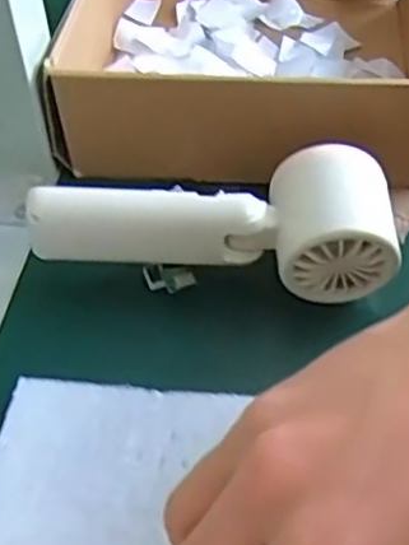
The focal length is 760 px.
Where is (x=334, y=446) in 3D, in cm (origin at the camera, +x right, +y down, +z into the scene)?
(3.3, 4.4, 20.2)

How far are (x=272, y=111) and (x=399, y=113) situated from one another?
6.3 centimetres

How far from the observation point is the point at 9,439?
319 mm

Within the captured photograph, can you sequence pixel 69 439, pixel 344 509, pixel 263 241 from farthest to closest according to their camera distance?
pixel 263 241
pixel 69 439
pixel 344 509

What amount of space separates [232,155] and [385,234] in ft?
0.350

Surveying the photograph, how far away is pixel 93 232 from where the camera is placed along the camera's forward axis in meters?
0.349

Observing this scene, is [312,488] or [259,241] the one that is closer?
[312,488]

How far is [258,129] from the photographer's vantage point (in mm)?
383

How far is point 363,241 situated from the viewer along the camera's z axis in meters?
0.325

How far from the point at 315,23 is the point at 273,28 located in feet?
0.096

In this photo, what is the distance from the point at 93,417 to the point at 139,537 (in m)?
0.052

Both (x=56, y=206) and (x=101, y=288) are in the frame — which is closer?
(x=56, y=206)

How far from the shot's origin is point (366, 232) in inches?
12.72

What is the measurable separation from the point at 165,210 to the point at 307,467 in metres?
0.167

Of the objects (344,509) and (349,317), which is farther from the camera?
(349,317)

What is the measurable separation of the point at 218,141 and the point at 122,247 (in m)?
0.080

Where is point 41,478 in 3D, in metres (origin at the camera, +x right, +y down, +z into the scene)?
(-0.061, 0.076, 0.311)

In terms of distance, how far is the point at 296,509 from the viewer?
196mm

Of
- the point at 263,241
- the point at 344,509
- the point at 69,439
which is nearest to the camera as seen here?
the point at 344,509

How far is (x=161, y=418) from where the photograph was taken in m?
0.323

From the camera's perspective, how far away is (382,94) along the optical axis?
0.356 metres

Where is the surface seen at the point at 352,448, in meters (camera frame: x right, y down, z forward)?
(0.038, 0.044, 0.201)

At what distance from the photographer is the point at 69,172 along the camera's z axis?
421mm
